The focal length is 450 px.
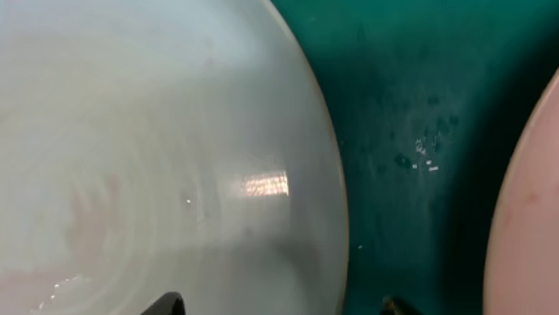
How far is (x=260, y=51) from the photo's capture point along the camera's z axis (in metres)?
0.126

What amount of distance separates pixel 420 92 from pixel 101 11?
95mm

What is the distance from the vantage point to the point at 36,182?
0.136 metres

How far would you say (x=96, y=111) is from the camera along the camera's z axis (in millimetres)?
133

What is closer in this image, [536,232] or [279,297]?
[536,232]

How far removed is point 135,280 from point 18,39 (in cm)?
8.2

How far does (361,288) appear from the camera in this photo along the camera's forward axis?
0.125m

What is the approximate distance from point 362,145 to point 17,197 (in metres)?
0.107

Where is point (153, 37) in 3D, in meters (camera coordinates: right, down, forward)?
(-0.037, -0.035, 0.129)

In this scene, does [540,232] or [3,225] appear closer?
[540,232]

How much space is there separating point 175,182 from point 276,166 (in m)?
0.030

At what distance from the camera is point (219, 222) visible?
0.129m

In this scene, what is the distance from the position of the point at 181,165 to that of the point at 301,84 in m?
0.042

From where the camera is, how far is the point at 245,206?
12.9cm

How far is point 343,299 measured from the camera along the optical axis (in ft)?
0.413

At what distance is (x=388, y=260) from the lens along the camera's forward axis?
0.407 feet

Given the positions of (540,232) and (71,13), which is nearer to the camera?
(540,232)

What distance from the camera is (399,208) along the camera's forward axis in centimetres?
12.4

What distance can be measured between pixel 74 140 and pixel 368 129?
0.287 ft

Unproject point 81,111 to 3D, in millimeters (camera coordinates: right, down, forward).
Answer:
(-60, -14, 133)

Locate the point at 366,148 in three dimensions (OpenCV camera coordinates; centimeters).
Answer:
(2.5, -0.2, 12.5)
